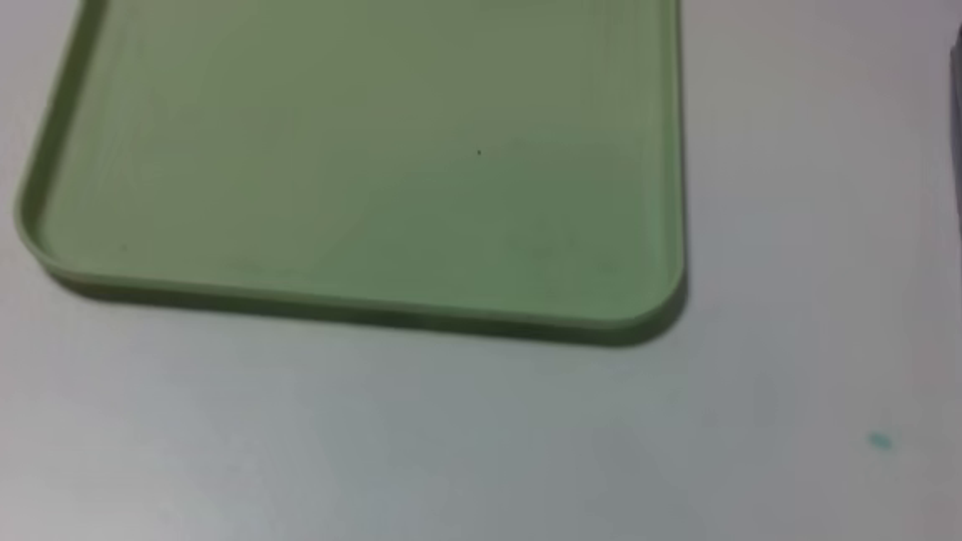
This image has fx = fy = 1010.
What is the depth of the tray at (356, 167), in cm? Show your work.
Real span ≈ 27.3 cm
Edges: (29, 172), (683, 172)
Span in pixels = 683 − 29 = 654 px
Depth = focal length × real span ÷ span in pixels = 1010 × 27.3 ÷ 654 = 42.2 cm
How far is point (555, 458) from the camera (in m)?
0.385
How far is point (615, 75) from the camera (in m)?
0.474
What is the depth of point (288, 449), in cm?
37.9
